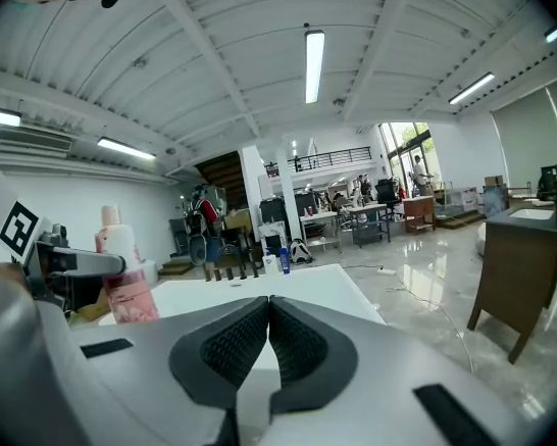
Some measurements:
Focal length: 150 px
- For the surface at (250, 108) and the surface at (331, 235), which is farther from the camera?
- The surface at (331, 235).
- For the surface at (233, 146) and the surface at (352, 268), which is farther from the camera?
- The surface at (233, 146).
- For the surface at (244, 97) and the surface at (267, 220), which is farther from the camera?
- The surface at (267, 220).
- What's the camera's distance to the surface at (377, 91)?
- ~2.03 m.
